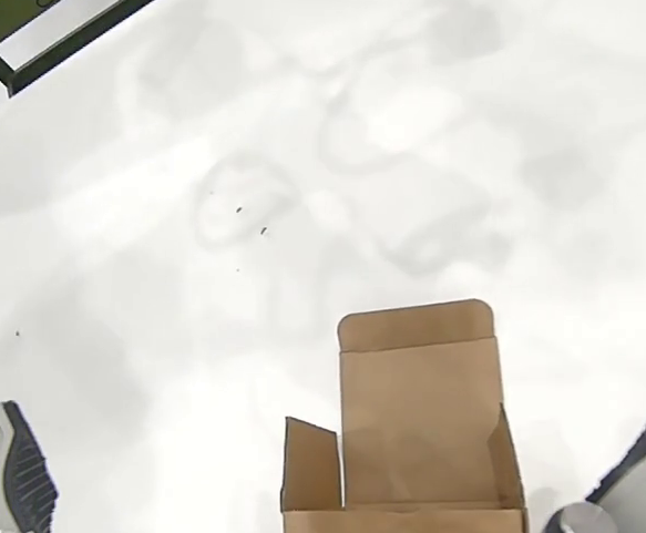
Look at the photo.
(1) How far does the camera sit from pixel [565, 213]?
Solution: It's roughly 280 millimeters from the lens.
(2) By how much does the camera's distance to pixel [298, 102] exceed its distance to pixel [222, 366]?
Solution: Roughly 50 millimeters.
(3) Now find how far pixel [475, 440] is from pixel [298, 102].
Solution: Roughly 231 millimeters in a straight line.
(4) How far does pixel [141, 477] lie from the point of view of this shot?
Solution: 292 millimeters, roughly.
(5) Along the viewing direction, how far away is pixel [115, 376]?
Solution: Roughly 320 millimeters from the viewpoint.
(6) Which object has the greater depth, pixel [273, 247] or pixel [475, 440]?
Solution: Pixel [273, 247], by depth.
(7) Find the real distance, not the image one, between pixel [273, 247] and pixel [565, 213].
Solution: roughly 161 millimeters
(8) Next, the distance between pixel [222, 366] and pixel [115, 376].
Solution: Around 73 millimeters, point to point.
